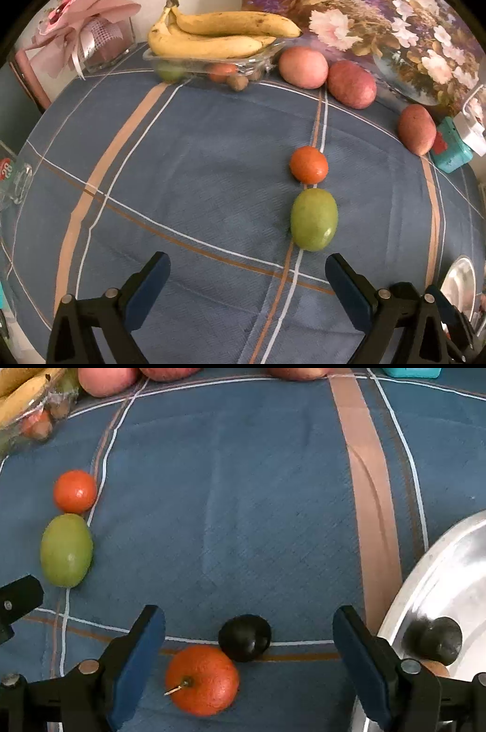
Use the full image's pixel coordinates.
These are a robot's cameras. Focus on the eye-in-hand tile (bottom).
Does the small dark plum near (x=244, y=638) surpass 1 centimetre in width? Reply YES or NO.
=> YES.
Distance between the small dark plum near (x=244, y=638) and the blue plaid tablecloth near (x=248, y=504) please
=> Approximately 8.6 centimetres.
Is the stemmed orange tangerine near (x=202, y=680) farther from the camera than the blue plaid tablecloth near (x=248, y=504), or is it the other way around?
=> The blue plaid tablecloth.
